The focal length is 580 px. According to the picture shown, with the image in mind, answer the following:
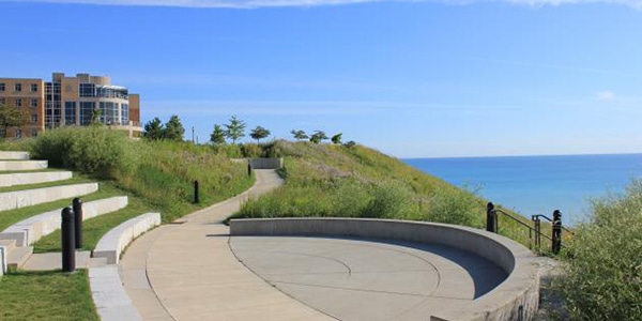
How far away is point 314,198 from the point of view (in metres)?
16.5

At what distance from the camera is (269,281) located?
28.6ft

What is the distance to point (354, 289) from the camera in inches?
323

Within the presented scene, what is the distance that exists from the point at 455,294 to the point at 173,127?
72093 mm

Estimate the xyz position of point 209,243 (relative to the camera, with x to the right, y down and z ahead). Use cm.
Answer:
(-247, 183, 1274)

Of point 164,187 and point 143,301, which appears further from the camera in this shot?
point 164,187

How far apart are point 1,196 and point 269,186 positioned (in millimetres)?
18362

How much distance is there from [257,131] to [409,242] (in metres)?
64.5

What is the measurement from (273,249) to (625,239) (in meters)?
8.06

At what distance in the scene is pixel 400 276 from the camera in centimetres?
898

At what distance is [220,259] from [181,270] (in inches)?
47.9

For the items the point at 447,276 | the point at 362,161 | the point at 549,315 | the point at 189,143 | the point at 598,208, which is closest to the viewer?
the point at 549,315

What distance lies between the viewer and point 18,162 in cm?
1900

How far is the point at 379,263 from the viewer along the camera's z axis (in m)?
10.1

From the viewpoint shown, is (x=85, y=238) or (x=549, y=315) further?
(x=85, y=238)

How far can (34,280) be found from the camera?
7.42 meters

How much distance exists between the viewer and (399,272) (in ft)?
30.6

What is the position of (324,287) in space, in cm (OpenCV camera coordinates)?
(5, 184, 836)

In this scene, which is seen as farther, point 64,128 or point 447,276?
point 64,128

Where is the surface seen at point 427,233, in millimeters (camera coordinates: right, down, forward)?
(2244, 1545, 12172)

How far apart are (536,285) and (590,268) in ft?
6.09

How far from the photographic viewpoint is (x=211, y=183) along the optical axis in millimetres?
26094

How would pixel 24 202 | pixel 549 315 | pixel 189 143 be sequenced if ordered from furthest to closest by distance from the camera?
pixel 189 143 > pixel 24 202 > pixel 549 315
